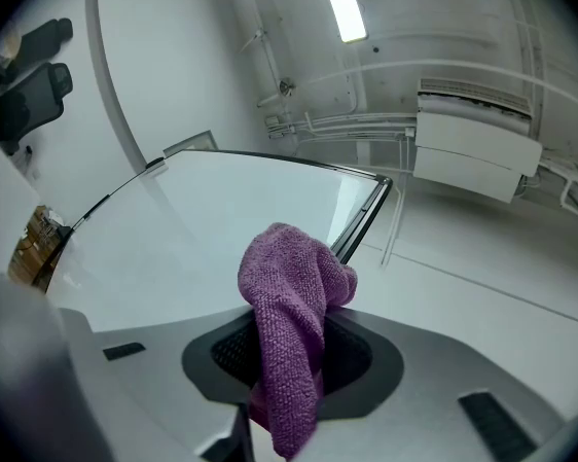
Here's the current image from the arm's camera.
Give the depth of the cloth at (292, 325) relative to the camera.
It's about 6.5 cm away.
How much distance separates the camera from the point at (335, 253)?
That's 14.6 cm.
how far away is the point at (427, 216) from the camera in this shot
About 93.9 cm from the camera.
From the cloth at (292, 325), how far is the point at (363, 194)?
Roughly 20.1 cm.
